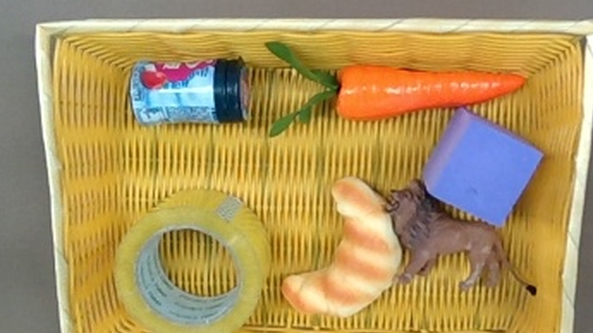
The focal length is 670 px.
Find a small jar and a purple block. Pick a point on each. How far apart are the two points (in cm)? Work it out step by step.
Small jar: pixel (177, 90), depth: about 47.1 cm
Purple block: pixel (480, 167), depth: about 46.8 cm
Difference in the image plane: about 22.1 cm
Depth difference = 47.1 - 46.8 = 0.3 cm
Total distance = sqrt(difference in the image plane^2 + depth difference^2) = sqrt(22.1^2 + 0.3^2) = 22.1 cm
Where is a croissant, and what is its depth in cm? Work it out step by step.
Location: (339, 290)
Edges: (321, 314), (381, 198)
Span in pixels = sqrt((381 - 321)^2 + (314 - 198)^2) = 131 px
Physical span: about 10.3 cm
Depth = focal length * physical span / span in pixels = 670 * 10.3 / 131 = 52.7 cm
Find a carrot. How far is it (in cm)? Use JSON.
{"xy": [368, 93], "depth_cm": 48.6}
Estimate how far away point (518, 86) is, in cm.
50.6
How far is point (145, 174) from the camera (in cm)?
53.5
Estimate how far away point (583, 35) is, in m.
0.46
